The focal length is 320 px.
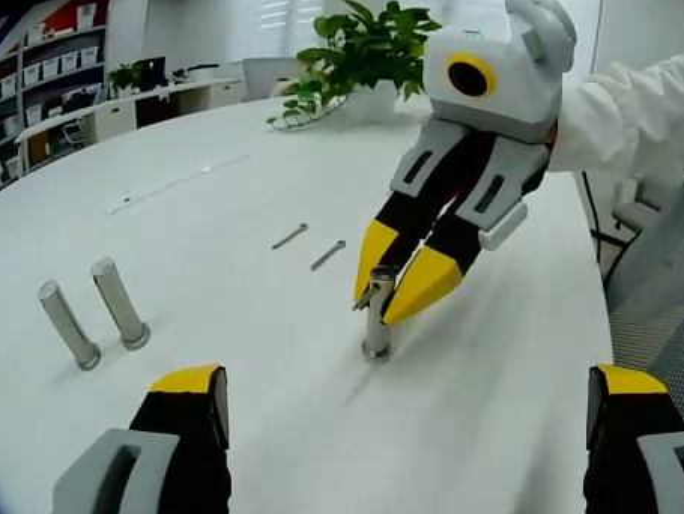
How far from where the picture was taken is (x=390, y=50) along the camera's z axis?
25.79 inches

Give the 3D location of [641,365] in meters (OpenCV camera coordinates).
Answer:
(0.237, 0.099, 0.161)

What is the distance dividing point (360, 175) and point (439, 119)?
0.294 m

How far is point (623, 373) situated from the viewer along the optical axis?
0.235 feet

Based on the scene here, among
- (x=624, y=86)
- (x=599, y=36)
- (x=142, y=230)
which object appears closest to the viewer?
(x=624, y=86)

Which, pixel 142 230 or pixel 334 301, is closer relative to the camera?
pixel 334 301

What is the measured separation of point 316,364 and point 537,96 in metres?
0.201

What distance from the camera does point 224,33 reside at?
3.142 metres

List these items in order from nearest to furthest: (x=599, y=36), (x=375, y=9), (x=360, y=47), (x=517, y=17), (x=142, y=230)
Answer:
(x=517, y=17)
(x=142, y=230)
(x=360, y=47)
(x=599, y=36)
(x=375, y=9)

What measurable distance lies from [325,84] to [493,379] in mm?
756

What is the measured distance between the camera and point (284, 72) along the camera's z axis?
1.525m

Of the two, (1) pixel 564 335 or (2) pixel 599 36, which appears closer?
(1) pixel 564 335

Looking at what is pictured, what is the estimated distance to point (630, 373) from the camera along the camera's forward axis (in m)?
0.069

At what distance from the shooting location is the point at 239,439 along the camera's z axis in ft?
0.490

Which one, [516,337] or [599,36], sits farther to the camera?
[599,36]

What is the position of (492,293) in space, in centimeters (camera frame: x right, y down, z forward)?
(12.9, 3.4, 25.2)

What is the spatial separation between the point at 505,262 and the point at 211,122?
859 mm

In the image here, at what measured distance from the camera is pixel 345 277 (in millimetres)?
271

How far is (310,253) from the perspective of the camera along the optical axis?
29.9 centimetres

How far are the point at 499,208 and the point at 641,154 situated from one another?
0.536 feet

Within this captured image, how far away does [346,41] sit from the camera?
27.18 inches

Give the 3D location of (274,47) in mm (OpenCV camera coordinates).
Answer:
(-832, -2199, 2822)

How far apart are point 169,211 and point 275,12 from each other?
11.237ft
